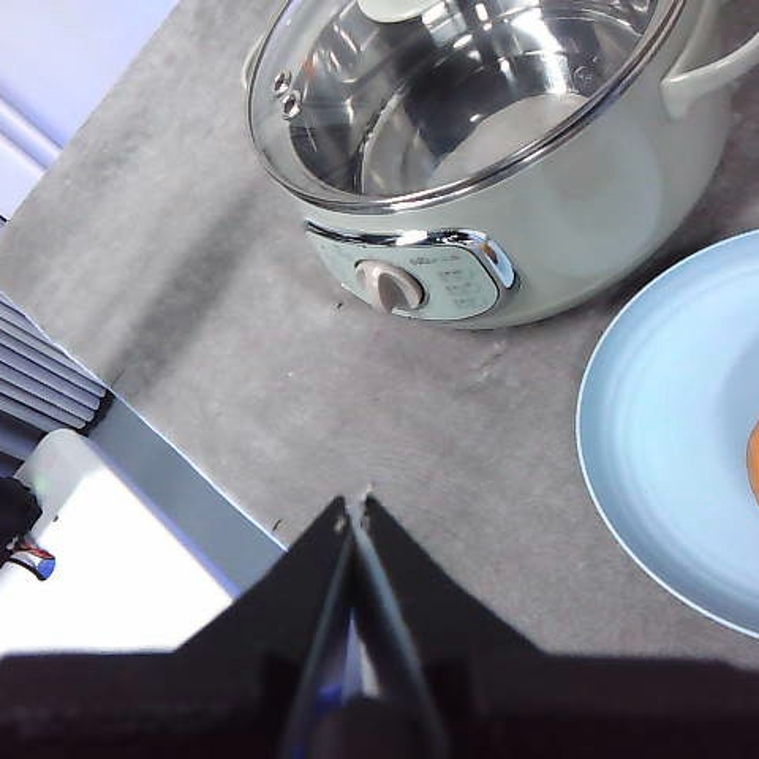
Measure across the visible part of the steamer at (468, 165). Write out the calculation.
Actual size: about 23.8 cm
Edges: (261, 165), (718, 165)
Size in the image = 718 - 261 = 457 px
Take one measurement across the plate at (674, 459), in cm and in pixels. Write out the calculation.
Actual size: about 18.3 cm
Edges: (711, 245), (711, 619)
Size in the image = 619 - 245 = 374 px
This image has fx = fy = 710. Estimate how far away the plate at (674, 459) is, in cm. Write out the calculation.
Distance from the camera = focal length * actual size / size in the image = 710 * 18.3 / 374 = 34.7 cm
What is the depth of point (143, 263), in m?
0.635
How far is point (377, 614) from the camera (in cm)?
9.8
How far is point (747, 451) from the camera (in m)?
0.304
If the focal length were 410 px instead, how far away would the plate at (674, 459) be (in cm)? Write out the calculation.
Distance from the camera = focal length * actual size / size in the image = 410 * 18.3 / 374 = 20.1 cm
